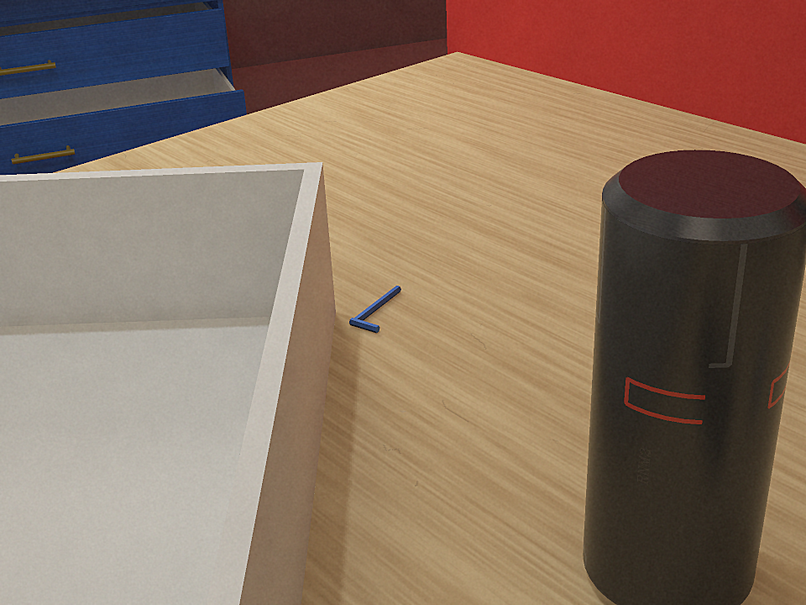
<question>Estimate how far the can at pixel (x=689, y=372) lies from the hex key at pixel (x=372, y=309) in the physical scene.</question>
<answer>0.235 m</answer>
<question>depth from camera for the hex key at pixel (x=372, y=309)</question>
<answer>0.484 m</answer>
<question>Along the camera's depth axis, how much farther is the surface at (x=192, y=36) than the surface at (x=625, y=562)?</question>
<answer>1.823 m</answer>
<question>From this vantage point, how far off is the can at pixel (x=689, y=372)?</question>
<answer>0.266 m</answer>
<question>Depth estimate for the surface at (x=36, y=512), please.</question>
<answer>0.367 m</answer>
